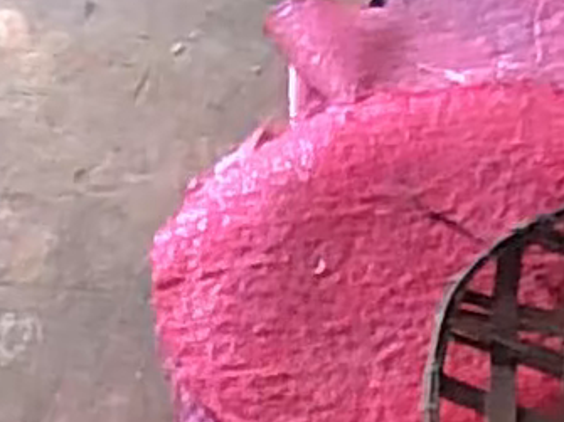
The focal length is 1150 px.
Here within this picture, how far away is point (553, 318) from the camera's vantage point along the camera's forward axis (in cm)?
72.6

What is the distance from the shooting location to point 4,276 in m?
0.792

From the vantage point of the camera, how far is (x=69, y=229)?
0.830m

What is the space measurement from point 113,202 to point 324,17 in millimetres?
241

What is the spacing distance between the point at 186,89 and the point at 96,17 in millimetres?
129

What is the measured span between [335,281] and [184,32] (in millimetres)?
339

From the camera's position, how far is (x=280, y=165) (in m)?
0.819

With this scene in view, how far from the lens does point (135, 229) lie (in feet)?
2.727

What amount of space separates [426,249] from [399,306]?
5.0 cm

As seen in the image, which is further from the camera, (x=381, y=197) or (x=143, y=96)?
(x=143, y=96)

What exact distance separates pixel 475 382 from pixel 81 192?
33.3 centimetres

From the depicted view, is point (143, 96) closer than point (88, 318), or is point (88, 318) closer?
point (88, 318)

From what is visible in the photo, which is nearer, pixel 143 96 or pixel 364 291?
pixel 364 291

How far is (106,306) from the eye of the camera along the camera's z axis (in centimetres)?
78.1

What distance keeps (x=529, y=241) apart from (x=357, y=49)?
0.269 metres

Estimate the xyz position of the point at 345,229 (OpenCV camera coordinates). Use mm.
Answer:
(42, 12, 777)

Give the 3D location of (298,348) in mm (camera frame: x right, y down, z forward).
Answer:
(10, 86, 720)

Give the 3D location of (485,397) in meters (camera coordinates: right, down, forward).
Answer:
(0.116, 0.107, 0.680)

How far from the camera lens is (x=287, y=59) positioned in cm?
94.8

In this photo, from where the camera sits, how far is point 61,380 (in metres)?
0.740

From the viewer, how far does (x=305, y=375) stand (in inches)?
27.91
